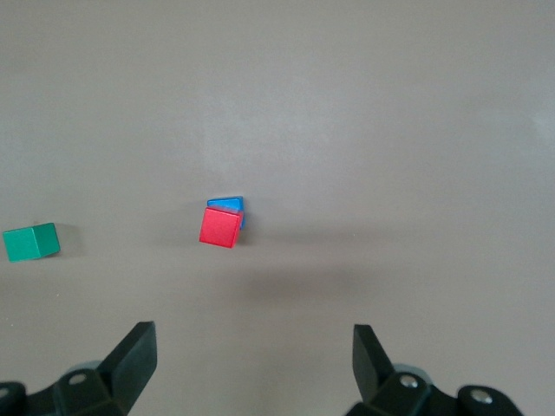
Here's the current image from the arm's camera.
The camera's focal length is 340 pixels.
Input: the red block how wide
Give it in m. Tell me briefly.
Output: The real width of the red block is roughly 0.052 meters.
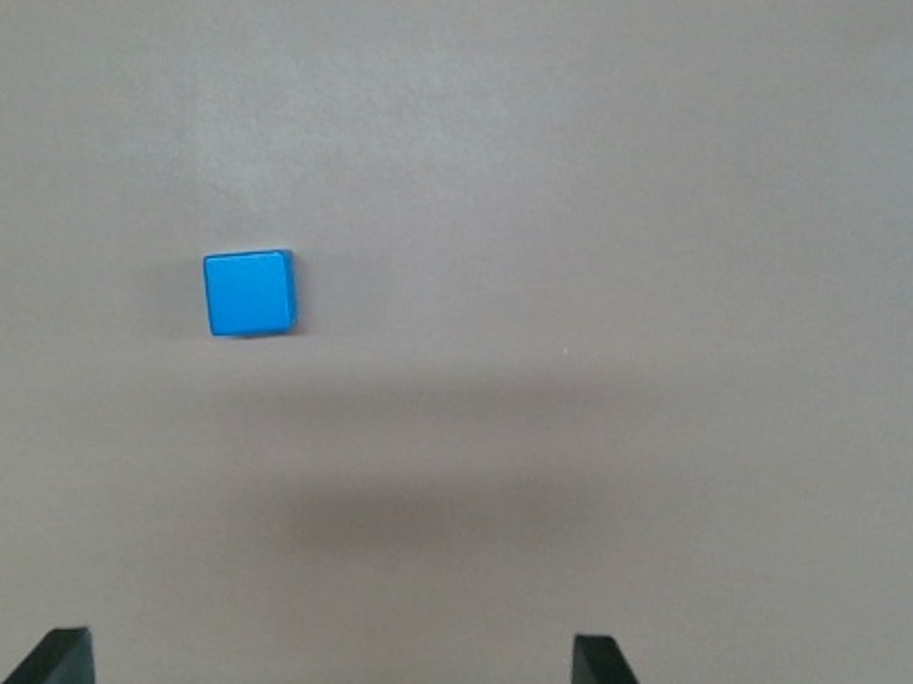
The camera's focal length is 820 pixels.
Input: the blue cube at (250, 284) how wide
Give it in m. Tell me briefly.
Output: The real width of the blue cube at (250, 284) is roughly 0.056 meters.
